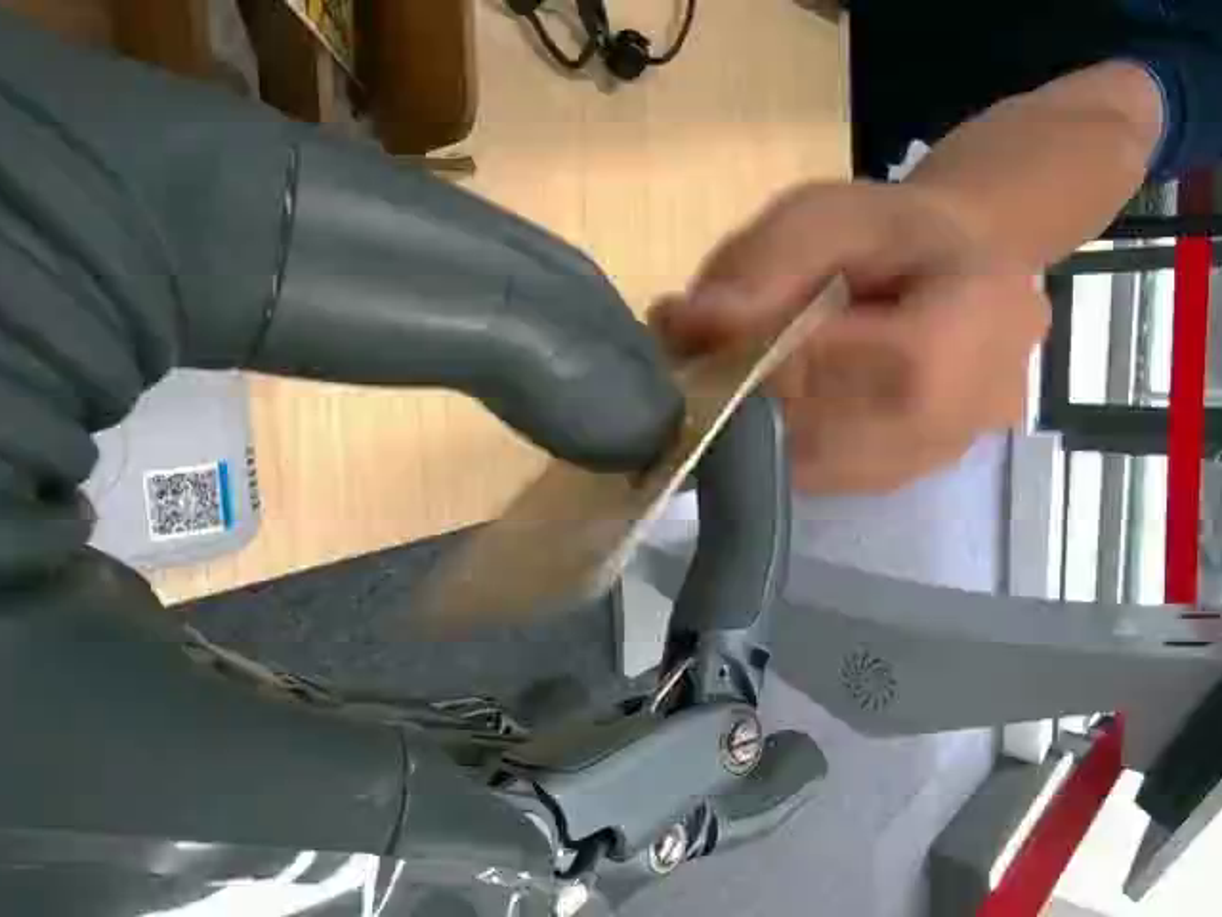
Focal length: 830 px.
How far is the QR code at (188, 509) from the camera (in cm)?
27.3
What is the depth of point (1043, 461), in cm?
316.4
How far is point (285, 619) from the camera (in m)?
1.072
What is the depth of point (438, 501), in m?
0.374
